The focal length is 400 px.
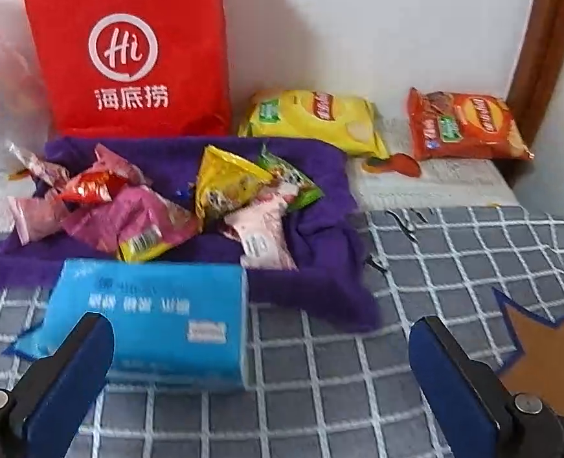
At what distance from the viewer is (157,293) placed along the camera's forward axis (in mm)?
280

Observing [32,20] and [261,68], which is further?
[261,68]

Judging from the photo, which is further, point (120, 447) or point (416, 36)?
point (416, 36)

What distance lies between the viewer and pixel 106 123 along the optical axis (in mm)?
458

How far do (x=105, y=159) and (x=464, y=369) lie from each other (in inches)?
16.00

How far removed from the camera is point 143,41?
1.266 ft

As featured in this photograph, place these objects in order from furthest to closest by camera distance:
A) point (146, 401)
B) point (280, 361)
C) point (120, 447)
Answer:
point (280, 361) > point (146, 401) > point (120, 447)

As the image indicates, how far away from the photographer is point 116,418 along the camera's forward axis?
0.264 metres

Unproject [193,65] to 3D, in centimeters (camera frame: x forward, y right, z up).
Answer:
(41.0, -9.7, 18.1)

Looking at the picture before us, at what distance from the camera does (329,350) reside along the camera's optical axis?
1.044 ft

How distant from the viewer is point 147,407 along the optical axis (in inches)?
10.81

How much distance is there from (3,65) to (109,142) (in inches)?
7.22

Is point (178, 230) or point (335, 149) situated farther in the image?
point (335, 149)

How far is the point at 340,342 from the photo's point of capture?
324 millimetres

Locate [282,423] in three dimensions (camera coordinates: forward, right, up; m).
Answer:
(0.274, 0.002, -0.146)

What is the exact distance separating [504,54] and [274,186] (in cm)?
44.3

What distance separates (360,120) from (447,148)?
12.9 centimetres

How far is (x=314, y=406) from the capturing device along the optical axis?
284mm

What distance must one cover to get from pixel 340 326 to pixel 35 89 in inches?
18.84

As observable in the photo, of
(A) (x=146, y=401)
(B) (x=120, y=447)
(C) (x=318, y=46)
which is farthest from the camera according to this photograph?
(C) (x=318, y=46)

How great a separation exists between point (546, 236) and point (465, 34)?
1.019ft

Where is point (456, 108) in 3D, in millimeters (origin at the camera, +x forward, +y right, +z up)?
(528, 258, 173)

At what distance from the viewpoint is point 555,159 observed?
1.688 feet
